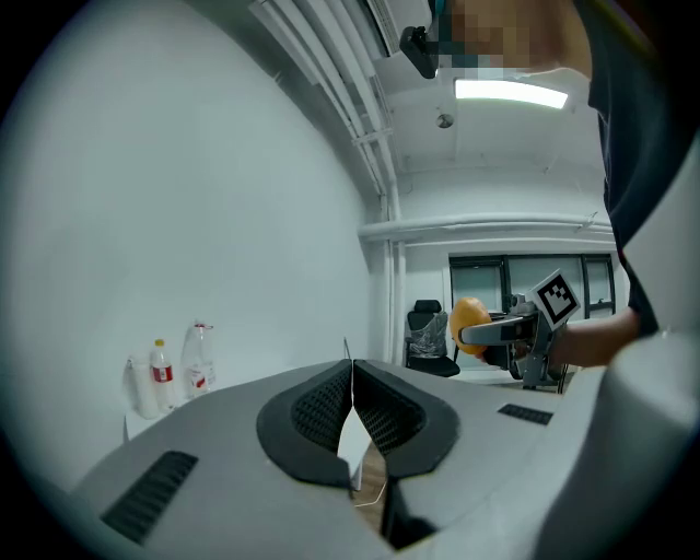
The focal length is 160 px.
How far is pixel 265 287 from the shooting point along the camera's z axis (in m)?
0.802

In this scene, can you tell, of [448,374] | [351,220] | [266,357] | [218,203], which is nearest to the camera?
[218,203]

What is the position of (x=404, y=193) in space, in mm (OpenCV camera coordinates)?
(777, -1262, 2200)

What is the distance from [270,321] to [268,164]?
90.2 cm

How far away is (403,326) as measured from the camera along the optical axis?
200.8cm

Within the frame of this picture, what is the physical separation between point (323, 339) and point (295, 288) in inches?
20.09

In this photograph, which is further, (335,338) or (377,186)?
(377,186)

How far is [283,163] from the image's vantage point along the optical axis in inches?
35.63

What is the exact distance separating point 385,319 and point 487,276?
1.718 m

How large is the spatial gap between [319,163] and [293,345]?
150.3 cm

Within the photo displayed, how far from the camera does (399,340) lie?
1986mm

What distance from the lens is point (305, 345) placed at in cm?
107.2

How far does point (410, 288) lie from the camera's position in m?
2.192

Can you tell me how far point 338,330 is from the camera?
1.491 m

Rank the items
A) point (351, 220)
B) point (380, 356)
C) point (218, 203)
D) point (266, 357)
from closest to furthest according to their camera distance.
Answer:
1. point (218, 203)
2. point (266, 357)
3. point (351, 220)
4. point (380, 356)

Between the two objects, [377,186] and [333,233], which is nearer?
[333,233]

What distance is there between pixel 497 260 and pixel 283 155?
9.382 feet

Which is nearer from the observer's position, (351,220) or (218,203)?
(218,203)

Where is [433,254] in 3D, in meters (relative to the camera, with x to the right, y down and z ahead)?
(1.150, -0.343, 2.145)

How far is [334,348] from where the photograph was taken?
140.3 centimetres

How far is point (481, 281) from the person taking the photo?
211.3cm

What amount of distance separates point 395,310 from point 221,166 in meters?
2.132

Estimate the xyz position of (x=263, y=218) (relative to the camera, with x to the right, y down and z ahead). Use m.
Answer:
(-0.470, -0.325, 0.791)
